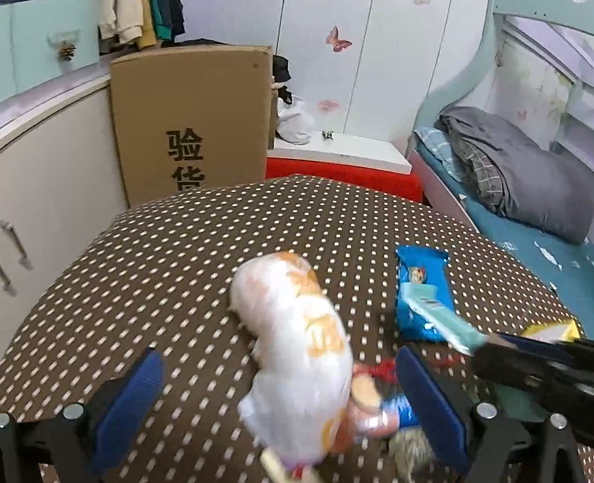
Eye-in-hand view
Prompt: Tell which is farther away: point column 461, row 297 or point column 165, row 199.
(1) point column 165, row 199 (2) point column 461, row 297
Response: 1

Prompt: Out of point column 452, row 161 and point column 250, row 469, which is closer in?
(1) point column 452, row 161 (2) point column 250, row 469
Response: 2

Prompt: How far off is point column 244, row 271 from whoever took this picture?
(1) 30.0 centimeters (2) 18.2 centimeters (3) 49.4 centimeters (4) 11.0 centimeters
Response: 2

Prompt: Please report the distance between the lens and point column 230, row 98.
(1) 69.3 centimeters (2) 102.1 centimeters
Response: 1

Prompt: What is the depth value of point column 495, row 223?
(1) 28.1 centimeters (2) 95.8 centimeters (3) 51.9 centimeters
Response: 2

Prompt: Find the distance between point column 230, row 98 and point column 495, row 223.
(1) 102.3 centimeters (2) 50.9 centimeters
Response: 1

Prompt: Distance from point column 250, row 469 to point column 452, row 161?
(1) 144.4 centimeters (2) 57.2 centimeters (3) 90.9 centimeters (4) 36.0 centimeters
Response: 1

